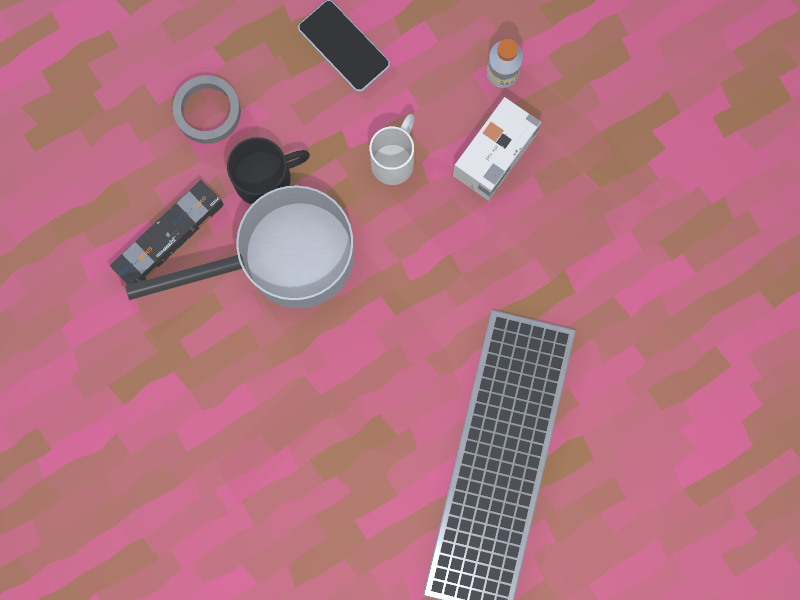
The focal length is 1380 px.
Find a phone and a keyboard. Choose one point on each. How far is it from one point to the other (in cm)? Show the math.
Phone: at (344, 46), depth: about 214.1 cm
Keyboard: at (500, 460), depth: about 203.4 cm
Gap across the image: about 67.3 cm
Depth gap = 214.1 - 203.4 = 10.7 cm
Total distance = sqrt(gap across the image^2 + depth gap^2) = sqrt(67.3^2 + 10.7^2) = 68.1 cm
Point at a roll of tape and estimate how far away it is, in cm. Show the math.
Location: (197, 86)
Edge pixels: (182, 85), (230, 133)
Size in pixels = sqrt((230 - 182)^2 + (133 - 85)^2) = 68 px
Real size: about 10.7 cm
Distance from the camera = focal length * real size / size in pixels = 1380 * 10.7 / 68 = 217.1 cm
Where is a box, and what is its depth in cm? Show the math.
Location: (496, 148)
Edge pixels: (469, 186), (524, 110)
Size in pixels = sqrt((524 - 469)^2 + (186 - 110)^2) = 94 px
Real size: about 14.0 cm
Distance from the camera = focal length * real size / size in pixels = 1380 * 14.0 / 94 = 205.5 cm
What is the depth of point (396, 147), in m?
2.120
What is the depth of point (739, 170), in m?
2.116
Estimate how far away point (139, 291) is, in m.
1.967
